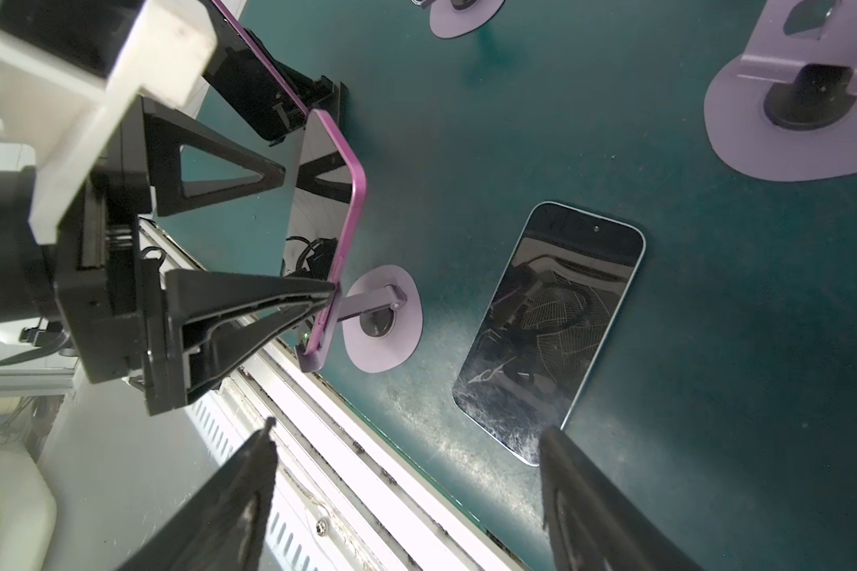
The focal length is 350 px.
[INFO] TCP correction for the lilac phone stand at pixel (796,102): 0.21 m to the right / 0.07 m up.
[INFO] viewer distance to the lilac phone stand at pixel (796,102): 0.18 m.
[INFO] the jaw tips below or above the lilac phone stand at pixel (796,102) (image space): Below.
